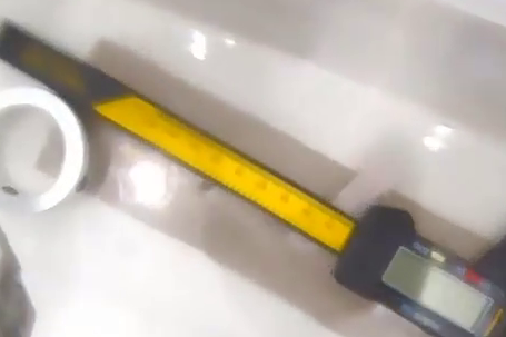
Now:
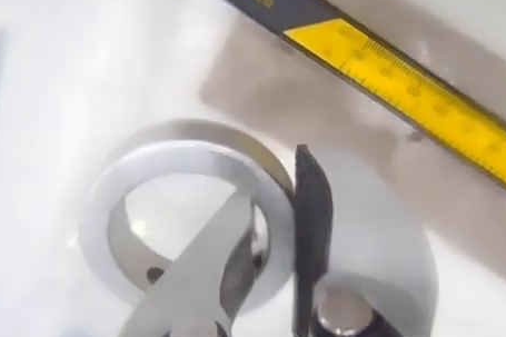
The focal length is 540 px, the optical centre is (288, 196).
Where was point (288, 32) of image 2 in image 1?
[96, 108]
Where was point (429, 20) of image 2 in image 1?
[206, 97]
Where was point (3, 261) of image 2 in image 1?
out of view
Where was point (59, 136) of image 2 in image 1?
out of view
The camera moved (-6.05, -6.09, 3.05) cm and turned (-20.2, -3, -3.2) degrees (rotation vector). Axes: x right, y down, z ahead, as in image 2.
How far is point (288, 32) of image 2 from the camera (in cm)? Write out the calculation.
Match in image 1: (96, 108)
Lens distortion: small
With the camera's turn undone = (96, 108) rotated by (20.2, 3, 3.2) degrees = (115, -117)
Shift in x = 115 − 288 = -173 px
Pixels from centre = 115 − 288 = -173 px
Depth = (focal length × move right − pixels from centre × move ahead) / shift = (540 × (-6.05) − (-173) × 3.05) / (-173) = (-3267 − (-527.65)) / (-173) = -2739.35 / (-173) = 15.8 cm
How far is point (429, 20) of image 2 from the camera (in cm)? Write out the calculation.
Match in image 1: (206, 97)
Lens distortion: small
With the camera's turn undone = (206, 97) rotated by (20.2, 3, 3.2) degrees = (238, -126)
Shift in x = 238 − 429 = -191 px
Pixels from centre = 238 − 288 = -50 px
Depth = (focal length × move right − pixels from centre × move ahead) / shift = (540 × (-6.05) − (-50) × 3.05) / (-191) = (-3267 − (-152.5)) / (-191) = -3114.5 / (-191) = 16.3 cm
